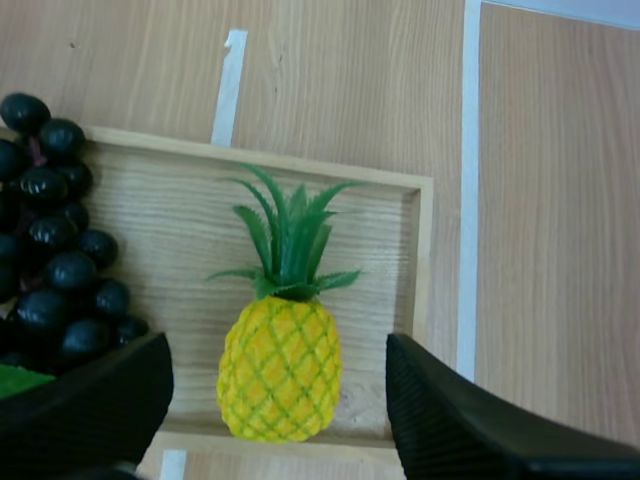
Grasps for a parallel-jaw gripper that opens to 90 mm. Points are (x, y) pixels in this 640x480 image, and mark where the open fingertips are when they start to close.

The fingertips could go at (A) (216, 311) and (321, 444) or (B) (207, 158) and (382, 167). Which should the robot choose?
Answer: A

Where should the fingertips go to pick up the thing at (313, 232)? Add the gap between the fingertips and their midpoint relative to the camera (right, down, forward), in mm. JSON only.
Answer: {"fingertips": [[221, 294], [362, 307]], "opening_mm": 71, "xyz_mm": [-15, 29, 195]}

